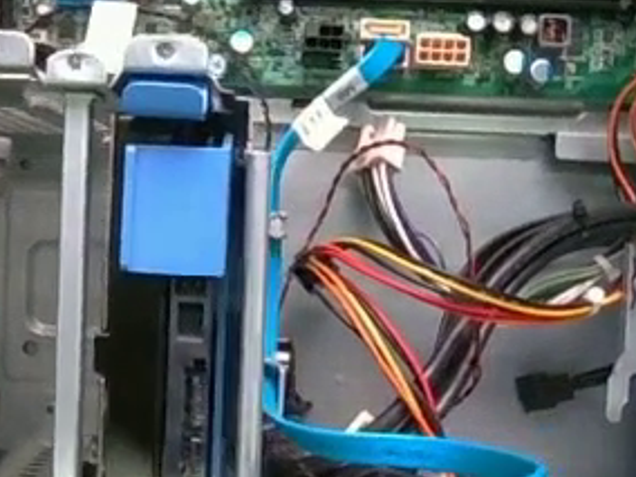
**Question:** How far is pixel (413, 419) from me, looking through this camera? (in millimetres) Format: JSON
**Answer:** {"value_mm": 272}

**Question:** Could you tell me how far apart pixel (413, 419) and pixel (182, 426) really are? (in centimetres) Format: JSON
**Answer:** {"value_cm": 10.5}

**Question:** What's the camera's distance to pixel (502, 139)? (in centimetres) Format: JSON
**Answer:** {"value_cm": 33.7}

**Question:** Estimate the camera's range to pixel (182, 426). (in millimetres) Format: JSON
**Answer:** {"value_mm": 184}

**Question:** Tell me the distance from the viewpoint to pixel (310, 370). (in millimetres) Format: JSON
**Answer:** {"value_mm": 336}

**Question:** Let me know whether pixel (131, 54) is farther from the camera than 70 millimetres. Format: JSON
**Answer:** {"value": true}

